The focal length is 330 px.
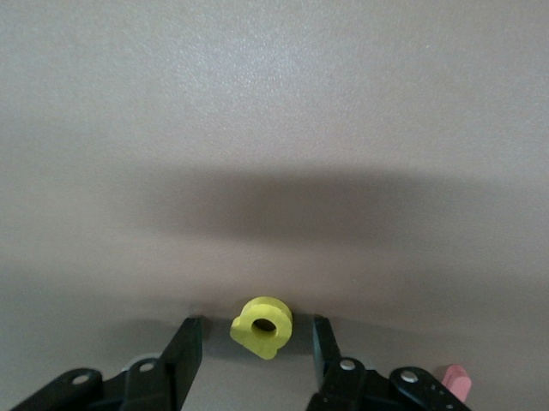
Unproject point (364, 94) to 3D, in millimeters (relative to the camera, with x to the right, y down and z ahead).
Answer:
(35, -46, 131)

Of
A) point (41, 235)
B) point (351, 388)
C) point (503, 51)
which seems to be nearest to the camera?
point (351, 388)

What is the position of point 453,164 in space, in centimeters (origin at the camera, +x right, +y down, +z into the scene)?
(7.3, -1.8, 13.7)

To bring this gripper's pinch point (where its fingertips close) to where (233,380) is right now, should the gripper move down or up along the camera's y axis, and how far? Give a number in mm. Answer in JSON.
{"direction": "down", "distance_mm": 23}

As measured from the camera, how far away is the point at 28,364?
0.541 feet

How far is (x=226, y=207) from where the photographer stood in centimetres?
14.4

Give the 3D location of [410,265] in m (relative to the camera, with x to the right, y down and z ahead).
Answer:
(0.059, 0.025, 0.148)

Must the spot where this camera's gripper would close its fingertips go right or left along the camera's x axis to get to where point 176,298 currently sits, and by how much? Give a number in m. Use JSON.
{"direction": "left", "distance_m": 0.037}

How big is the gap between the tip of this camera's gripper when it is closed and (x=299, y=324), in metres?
0.02

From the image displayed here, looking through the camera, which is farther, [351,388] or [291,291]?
[291,291]

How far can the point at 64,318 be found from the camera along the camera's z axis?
15.8 cm

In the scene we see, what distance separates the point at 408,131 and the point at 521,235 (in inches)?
2.70

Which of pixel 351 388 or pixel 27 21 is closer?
pixel 351 388

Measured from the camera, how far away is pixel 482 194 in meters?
0.14

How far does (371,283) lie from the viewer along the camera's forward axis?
150 mm

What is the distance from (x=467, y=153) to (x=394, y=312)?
0.251 ft

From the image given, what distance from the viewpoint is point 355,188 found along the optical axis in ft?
0.46

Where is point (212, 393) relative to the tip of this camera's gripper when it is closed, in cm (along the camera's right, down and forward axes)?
(-2.2, 3.1, 0.2)

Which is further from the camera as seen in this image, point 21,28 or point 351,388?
point 21,28

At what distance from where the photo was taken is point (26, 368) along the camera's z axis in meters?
0.17

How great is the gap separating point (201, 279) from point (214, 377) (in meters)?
0.05

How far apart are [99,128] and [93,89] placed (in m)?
0.01

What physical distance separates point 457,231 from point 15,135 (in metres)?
0.19

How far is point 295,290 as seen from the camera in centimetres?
15.2

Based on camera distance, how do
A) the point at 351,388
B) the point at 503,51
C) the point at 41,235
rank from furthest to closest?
1. the point at 41,235
2. the point at 503,51
3. the point at 351,388

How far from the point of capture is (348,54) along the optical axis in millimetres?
128

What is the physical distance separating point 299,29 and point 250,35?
0.062 ft
